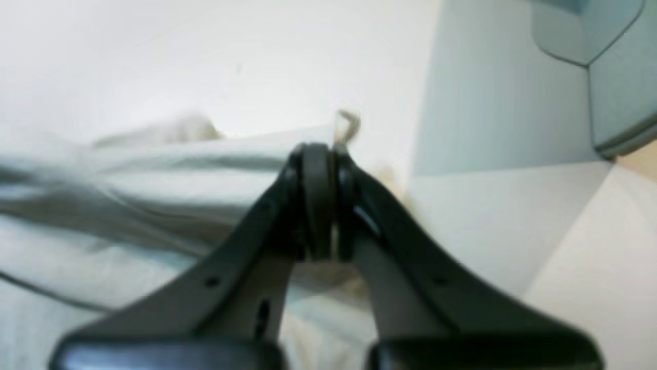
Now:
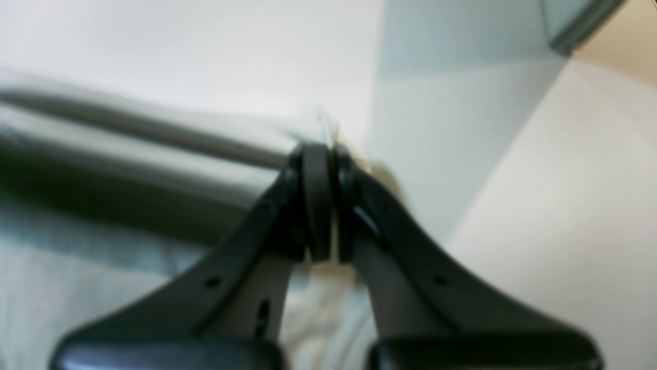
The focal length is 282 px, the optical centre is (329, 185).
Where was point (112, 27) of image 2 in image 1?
[163, 105]
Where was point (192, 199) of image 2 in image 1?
hidden
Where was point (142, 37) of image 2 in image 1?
[190, 118]
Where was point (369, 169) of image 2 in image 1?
hidden
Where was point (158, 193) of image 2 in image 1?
hidden
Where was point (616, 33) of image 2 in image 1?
out of view
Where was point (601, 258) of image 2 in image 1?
out of view
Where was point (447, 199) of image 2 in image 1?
hidden
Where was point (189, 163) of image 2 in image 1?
hidden
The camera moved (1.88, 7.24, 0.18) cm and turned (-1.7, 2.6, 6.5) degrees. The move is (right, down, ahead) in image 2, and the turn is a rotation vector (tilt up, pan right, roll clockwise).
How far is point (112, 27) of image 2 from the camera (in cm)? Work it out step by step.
Match in image 1: (163, 105)
Lens distortion: small
With the camera's turn undone = (163, 105) rotated by (1.7, -2.6, -6.5) degrees = (135, 114)
Shift in y = 114 - 27 = 87 px
Pixels from centre = 114 - 185 = -71 px
Depth = (focal length × move down - pixels from centre × move ahead) / shift = (282 × 7.24 - (-71) × 0.18) / 87 = (2041.68 - (-12.78)) / 87 = 2054.46 / 87 = 23.6 cm
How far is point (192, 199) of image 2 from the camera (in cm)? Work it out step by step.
Match in image 1: hidden, so can't triangulate
Depth ≈ 17.2 cm
